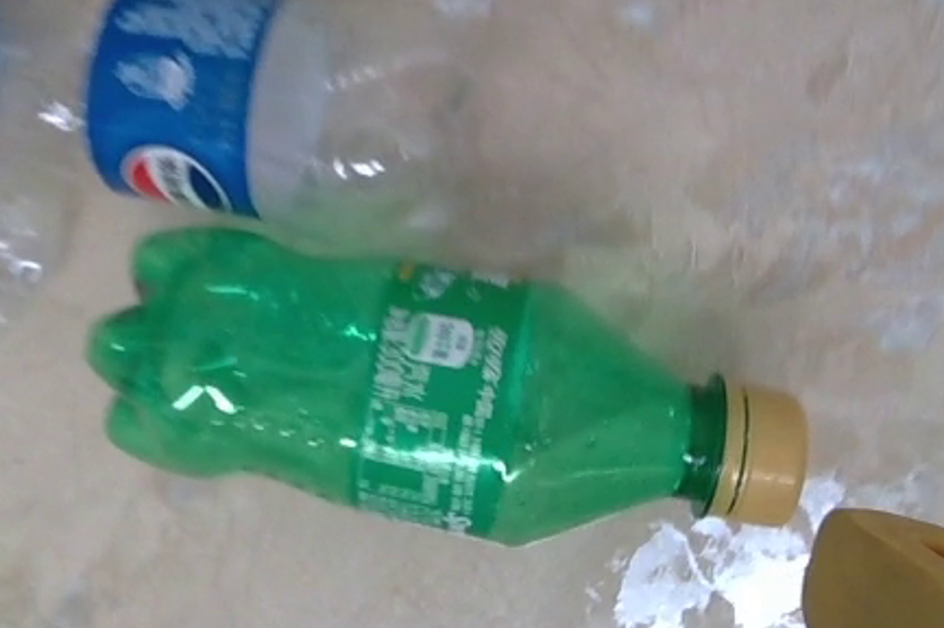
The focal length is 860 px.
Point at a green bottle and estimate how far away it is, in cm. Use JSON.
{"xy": [397, 408], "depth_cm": 17.8}
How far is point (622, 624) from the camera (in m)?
0.226
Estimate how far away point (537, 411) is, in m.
0.176
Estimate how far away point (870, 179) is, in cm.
21.4
